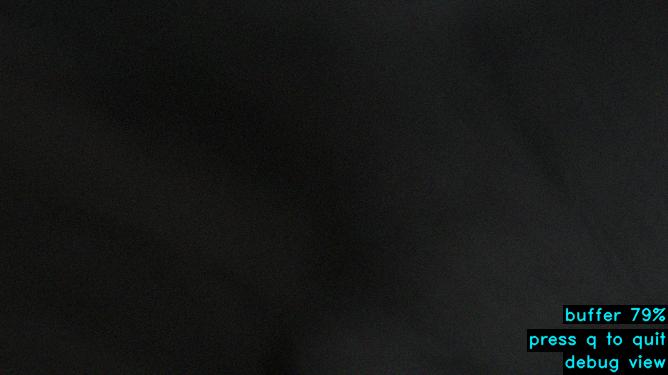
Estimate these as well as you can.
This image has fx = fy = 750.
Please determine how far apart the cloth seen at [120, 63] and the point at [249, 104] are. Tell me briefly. Close to 1.6 cm.
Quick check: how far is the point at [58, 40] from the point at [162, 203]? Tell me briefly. That's roughly 2.3 cm.
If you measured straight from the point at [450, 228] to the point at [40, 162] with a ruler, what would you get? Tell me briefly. Best guess: 5.1 cm.
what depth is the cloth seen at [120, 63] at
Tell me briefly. I'd say 8.5 cm.
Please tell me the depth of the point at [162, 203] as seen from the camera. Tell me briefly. About 9.1 cm from the camera.
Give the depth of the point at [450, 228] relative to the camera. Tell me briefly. Estimated at 8.8 cm.
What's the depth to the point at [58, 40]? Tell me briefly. Around 8.4 cm.
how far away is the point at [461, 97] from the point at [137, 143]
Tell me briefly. I'd say 3.8 cm.
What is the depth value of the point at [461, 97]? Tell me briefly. Maybe 8.2 cm.
